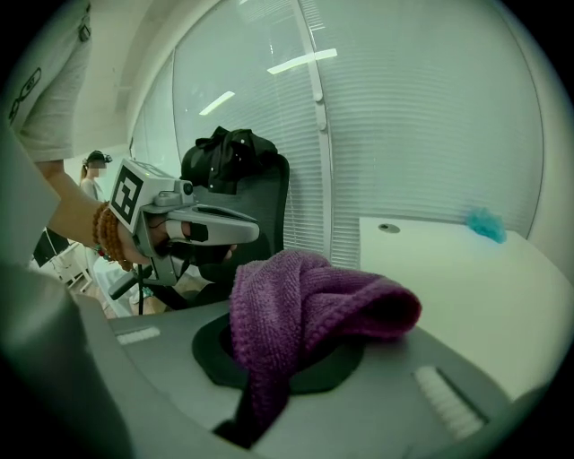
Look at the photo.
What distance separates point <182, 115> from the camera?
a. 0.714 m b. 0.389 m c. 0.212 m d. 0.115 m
a. 0.714 m
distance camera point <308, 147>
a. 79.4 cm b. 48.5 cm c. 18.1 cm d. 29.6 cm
b. 48.5 cm
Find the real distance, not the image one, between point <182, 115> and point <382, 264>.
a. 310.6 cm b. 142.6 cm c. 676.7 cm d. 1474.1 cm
b. 142.6 cm
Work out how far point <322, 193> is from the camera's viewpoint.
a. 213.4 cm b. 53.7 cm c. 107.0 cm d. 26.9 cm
b. 53.7 cm
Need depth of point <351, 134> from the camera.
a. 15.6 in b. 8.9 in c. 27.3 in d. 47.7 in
a. 15.6 in
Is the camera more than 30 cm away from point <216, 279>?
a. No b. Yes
b. Yes
